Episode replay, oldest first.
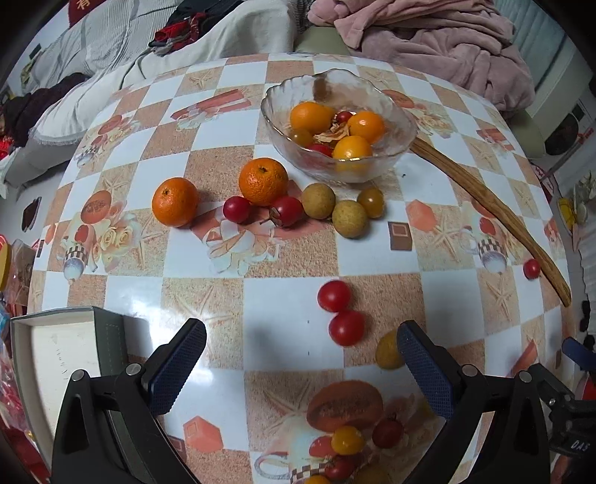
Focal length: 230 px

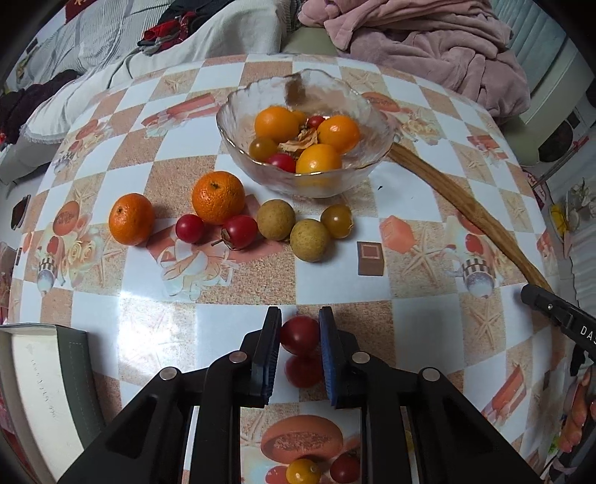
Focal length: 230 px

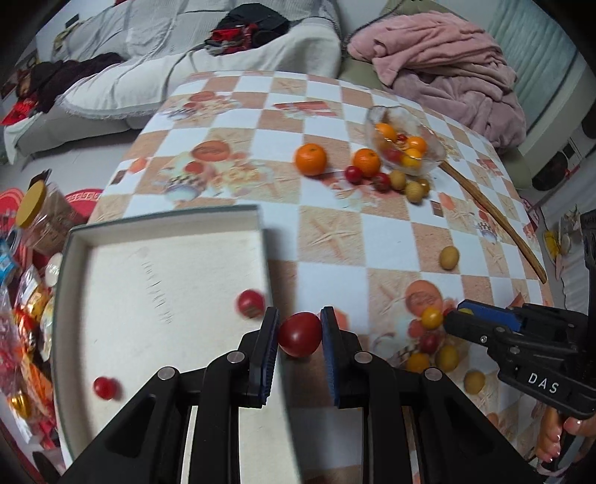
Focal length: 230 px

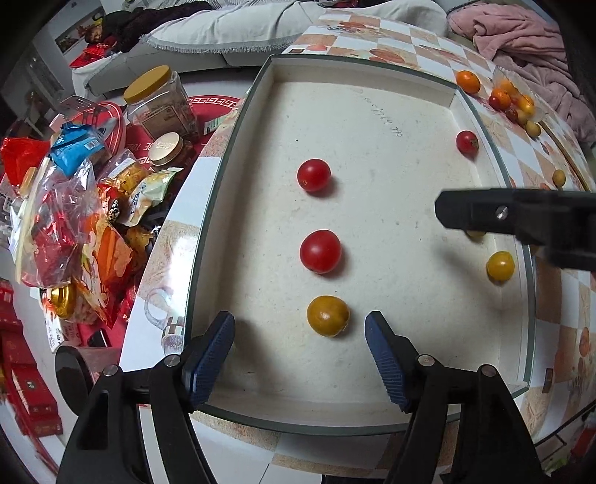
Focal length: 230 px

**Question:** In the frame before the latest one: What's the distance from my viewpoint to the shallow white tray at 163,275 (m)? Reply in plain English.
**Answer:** I'd say 0.18m.

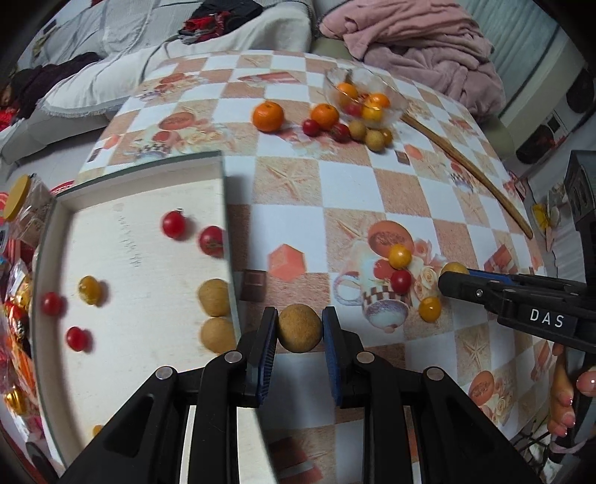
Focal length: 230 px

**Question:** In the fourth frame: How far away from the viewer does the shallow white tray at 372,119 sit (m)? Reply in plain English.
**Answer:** Estimated at 0.17m.

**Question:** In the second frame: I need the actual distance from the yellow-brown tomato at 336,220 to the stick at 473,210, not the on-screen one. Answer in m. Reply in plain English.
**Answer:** It's about 0.15m.

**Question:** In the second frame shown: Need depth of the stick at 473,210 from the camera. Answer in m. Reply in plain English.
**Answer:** 0.18m or so.

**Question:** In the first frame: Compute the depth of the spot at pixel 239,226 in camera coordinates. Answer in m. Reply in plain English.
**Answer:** Maybe 0.17m.

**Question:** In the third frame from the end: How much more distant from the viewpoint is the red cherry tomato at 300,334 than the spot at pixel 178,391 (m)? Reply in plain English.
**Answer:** Looks like 0.05m.

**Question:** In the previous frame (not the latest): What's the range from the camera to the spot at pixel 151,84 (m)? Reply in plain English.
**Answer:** Somewhere near 0.26m.

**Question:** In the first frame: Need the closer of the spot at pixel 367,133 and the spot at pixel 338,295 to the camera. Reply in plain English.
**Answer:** the spot at pixel 338,295

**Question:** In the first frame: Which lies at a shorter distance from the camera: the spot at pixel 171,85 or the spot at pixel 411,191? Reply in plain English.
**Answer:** The spot at pixel 411,191 is closer to the camera.

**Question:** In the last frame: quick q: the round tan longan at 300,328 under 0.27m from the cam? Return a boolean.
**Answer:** True

